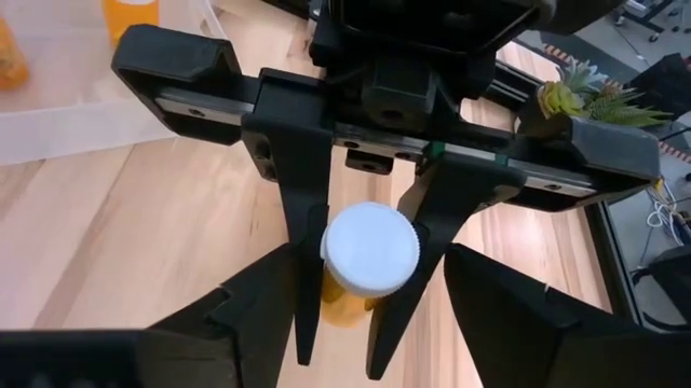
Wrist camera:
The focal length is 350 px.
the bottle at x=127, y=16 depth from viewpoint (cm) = 26.1
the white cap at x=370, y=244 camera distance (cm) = 9.0
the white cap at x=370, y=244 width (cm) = 2.4
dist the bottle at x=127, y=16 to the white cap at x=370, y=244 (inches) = 11.2
